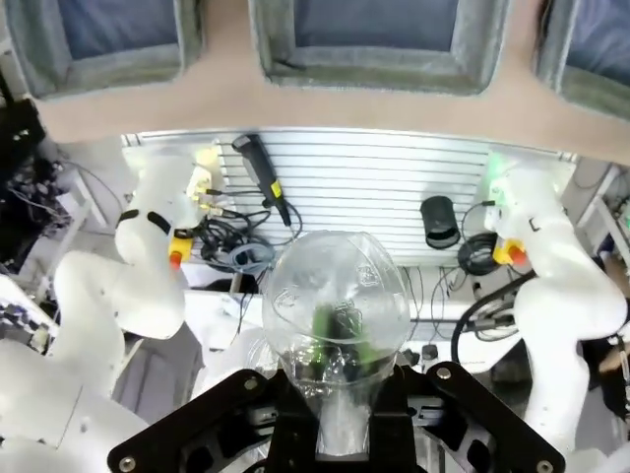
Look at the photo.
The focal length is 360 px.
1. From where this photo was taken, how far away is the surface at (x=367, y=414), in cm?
Depth: 9.2 cm.
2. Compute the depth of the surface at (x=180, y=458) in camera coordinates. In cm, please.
7.6 cm from the camera.
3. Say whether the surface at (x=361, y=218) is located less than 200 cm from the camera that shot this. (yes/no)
Yes
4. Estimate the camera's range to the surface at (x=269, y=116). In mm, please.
I'd estimate 513 mm.
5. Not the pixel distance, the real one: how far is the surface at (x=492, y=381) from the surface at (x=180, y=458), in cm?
Just about 300.3 cm.
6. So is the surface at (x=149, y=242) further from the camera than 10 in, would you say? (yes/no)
Yes
